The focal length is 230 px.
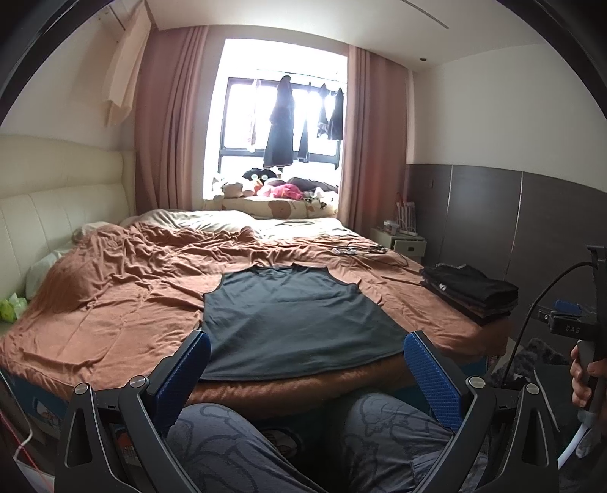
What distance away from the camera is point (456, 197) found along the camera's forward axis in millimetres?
1589

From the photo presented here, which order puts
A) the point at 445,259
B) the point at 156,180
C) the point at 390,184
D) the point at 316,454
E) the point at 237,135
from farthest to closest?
the point at 237,135 > the point at 390,184 > the point at 445,259 > the point at 156,180 > the point at 316,454

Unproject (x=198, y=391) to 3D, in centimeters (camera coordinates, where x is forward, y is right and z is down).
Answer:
(31.9, -17.7, 21.4)

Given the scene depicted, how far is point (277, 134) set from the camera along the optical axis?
210.3cm

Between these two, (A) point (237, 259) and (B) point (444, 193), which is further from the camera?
(B) point (444, 193)

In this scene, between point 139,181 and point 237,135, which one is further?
point 237,135

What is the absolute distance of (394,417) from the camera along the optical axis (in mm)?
296

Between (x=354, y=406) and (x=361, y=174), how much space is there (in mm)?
1944

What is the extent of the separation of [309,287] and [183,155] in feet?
5.103

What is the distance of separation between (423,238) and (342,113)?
1.495 m

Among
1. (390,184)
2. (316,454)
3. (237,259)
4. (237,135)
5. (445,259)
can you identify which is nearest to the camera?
(316,454)

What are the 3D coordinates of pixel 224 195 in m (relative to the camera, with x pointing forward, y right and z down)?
(1.808, -0.665, -0.566)

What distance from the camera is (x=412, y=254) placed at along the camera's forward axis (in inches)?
75.26

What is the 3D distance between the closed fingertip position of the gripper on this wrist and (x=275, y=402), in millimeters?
303

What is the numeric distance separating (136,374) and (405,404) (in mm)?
482

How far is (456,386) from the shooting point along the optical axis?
0.065 metres

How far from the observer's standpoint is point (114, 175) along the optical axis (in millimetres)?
1232

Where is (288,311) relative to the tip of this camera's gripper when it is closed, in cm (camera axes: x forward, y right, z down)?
(48.7, -4.2, 9.4)

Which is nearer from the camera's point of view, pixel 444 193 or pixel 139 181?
pixel 139 181

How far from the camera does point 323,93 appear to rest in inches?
80.39

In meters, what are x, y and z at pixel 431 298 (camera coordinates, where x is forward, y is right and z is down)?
(0.741, 0.454, 0.125)

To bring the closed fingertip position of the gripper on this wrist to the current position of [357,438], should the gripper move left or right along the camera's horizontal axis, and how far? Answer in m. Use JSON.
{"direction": "right", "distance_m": 0.088}

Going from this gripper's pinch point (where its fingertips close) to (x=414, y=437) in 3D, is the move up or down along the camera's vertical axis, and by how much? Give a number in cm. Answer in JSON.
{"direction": "down", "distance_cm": 22.1}

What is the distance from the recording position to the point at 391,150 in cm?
197.7

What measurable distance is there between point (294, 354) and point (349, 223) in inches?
68.75

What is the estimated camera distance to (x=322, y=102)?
2.065m

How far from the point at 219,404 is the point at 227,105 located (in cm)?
291.4
